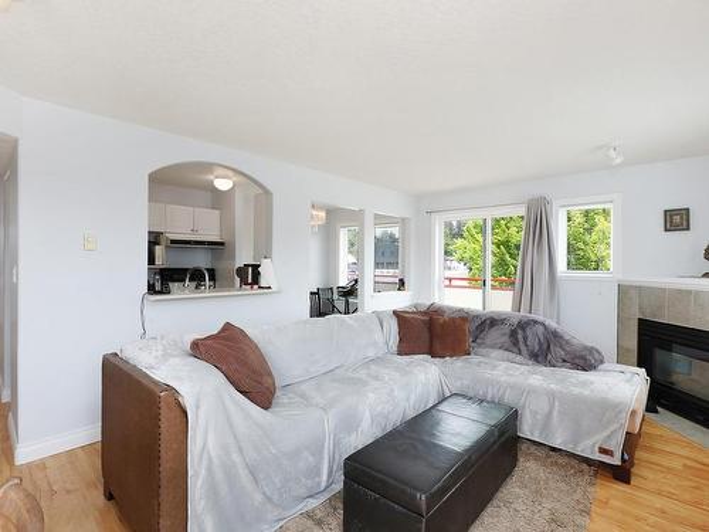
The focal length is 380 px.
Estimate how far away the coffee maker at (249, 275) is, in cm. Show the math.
Edges: (250, 263), (250, 288)
True span ≈ 26.0 cm
Span in pixels = 288 − 263 = 25 px
Distance from the camera = focal length × true span / span in pixels = 380 × 26.0 / 25 = 395.2 cm
